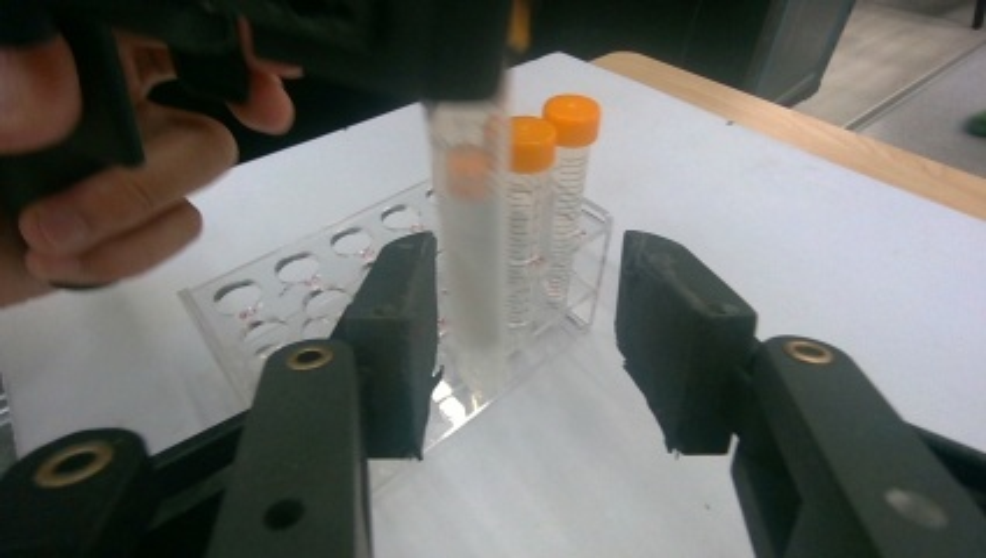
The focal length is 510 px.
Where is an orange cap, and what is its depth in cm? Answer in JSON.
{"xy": [573, 112], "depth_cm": 17.6}
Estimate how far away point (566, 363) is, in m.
0.245
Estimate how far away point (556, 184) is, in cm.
19.6
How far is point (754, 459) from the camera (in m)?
0.075
